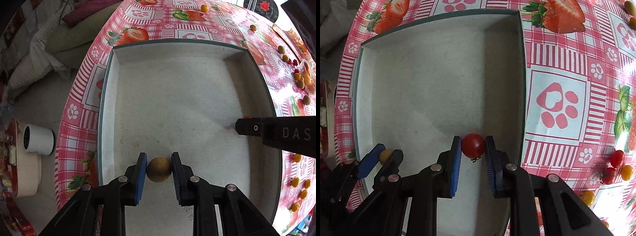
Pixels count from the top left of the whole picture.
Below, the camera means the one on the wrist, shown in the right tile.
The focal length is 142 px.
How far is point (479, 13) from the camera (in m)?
0.108
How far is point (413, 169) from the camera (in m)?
0.155
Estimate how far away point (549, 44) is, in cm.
12.2
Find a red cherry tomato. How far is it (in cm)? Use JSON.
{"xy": [473, 146], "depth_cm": 11.5}
